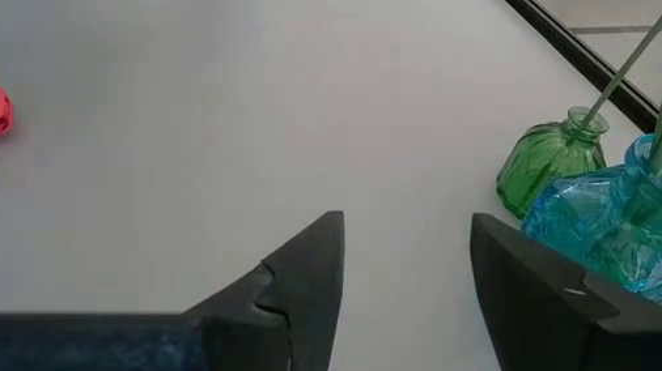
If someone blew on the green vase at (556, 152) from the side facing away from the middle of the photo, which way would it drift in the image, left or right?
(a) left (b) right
a
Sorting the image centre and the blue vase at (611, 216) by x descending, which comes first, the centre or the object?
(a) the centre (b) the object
b
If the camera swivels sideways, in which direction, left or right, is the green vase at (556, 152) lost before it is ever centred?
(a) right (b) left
b
